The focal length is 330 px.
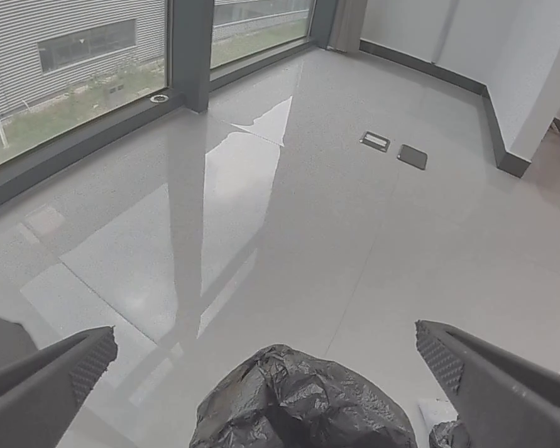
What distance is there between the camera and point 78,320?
601 mm

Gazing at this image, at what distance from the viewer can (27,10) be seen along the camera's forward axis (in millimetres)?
580

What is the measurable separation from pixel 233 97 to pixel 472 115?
1.522 metres

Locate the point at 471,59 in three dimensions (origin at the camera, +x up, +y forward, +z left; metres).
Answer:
(1.226, 2.150, -1.529)

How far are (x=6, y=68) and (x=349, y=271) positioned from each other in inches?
41.22

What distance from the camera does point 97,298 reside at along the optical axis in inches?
25.36

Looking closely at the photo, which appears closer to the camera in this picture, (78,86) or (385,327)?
(385,327)

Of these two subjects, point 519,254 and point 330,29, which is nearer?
point 519,254

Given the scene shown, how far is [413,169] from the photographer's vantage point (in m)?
1.239

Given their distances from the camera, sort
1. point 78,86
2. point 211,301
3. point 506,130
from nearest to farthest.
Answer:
1. point 211,301
2. point 78,86
3. point 506,130

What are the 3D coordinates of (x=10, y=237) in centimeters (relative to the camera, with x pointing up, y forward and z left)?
(-6.0, 67.4, 67.4)

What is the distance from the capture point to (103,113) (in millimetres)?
998

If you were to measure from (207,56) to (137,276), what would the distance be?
2.830ft

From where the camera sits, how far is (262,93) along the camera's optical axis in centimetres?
149.5

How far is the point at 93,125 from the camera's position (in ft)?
3.127

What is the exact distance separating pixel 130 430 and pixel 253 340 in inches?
11.41

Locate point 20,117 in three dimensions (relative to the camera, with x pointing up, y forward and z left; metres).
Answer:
(0.277, 0.725, 0.737)

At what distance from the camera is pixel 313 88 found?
165.0cm

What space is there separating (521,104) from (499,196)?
534 mm

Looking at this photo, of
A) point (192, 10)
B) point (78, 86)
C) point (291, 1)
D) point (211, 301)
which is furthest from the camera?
point (291, 1)

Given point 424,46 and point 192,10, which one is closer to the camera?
point 192,10

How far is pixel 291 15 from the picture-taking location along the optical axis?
1.877 meters

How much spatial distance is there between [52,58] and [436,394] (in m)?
1.286
